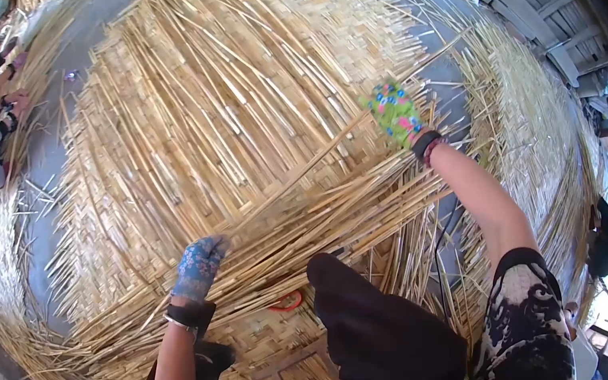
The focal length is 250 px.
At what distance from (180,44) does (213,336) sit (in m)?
0.895

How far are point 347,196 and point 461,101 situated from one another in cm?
57.0

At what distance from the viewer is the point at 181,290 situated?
1.086ft

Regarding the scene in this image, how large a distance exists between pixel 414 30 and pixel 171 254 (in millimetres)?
1093

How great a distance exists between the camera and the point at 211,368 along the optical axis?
48.4 centimetres

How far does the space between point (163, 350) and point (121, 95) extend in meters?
0.734

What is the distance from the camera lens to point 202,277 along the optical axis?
350mm

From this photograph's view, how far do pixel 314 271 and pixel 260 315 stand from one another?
0.827 feet

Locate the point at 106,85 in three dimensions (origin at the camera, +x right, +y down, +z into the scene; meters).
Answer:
(-0.623, -0.357, 0.550)

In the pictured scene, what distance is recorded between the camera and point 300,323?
60.9 cm

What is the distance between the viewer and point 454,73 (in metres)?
0.710

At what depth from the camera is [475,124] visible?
696 millimetres

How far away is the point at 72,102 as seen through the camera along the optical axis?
0.537 metres

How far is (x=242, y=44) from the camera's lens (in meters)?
0.621

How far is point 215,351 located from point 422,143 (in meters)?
0.687

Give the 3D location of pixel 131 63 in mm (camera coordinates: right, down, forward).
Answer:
(-543, -431, 578)

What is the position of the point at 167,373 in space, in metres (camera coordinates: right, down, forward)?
(-0.188, 0.261, 0.237)

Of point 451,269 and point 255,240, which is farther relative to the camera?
point 451,269

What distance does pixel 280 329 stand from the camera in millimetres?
600
